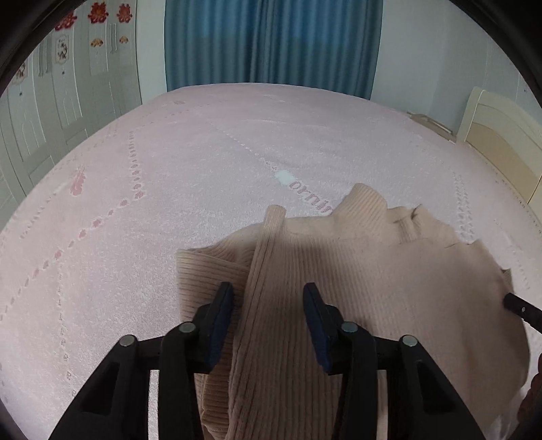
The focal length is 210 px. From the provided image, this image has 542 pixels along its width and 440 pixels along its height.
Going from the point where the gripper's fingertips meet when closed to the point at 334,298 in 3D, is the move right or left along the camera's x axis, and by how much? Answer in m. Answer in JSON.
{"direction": "right", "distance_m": 0.046}

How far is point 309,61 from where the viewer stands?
4.319ft

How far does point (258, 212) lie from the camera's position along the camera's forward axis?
22.4cm

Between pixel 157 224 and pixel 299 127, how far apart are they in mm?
385

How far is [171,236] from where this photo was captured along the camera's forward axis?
0.634 feet

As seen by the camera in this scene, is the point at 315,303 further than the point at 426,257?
No

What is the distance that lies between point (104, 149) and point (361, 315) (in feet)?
1.951

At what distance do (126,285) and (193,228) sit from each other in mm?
88

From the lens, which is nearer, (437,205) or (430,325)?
(430,325)

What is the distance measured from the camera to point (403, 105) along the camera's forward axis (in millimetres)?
1392

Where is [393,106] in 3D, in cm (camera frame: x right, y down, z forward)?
(120.4, -122.8, 144.1)

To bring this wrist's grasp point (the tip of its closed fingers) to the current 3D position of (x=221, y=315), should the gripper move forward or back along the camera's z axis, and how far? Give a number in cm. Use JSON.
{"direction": "back", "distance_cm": 4.2}

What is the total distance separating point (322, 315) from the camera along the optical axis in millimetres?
82

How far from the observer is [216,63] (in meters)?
1.371

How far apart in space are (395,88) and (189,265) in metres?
2.205

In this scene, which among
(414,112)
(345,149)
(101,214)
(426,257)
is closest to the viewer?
(426,257)

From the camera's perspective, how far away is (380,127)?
557mm

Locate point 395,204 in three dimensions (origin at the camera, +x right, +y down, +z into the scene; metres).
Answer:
(0.182, -0.043, 0.254)

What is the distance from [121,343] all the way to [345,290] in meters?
0.137

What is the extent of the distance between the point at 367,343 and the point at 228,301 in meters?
0.069

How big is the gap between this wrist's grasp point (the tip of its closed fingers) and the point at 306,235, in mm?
71

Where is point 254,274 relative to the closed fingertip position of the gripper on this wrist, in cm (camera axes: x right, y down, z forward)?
(-0.8, -0.9, 0.2)

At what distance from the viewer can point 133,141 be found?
1.243 feet

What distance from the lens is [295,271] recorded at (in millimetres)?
149

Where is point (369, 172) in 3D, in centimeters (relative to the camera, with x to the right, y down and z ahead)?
(17.0, -10.3, 30.8)

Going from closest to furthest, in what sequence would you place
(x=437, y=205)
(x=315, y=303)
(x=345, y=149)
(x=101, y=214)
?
(x=315, y=303)
(x=101, y=214)
(x=437, y=205)
(x=345, y=149)

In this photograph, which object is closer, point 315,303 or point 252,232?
point 315,303
